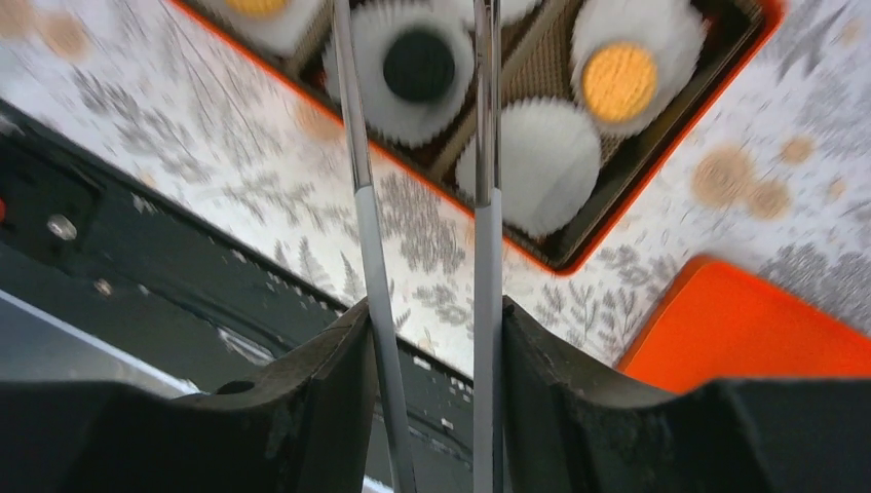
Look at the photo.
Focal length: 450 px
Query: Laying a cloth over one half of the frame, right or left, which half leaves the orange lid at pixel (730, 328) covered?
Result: right
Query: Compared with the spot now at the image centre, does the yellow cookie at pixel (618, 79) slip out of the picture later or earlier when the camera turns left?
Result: earlier
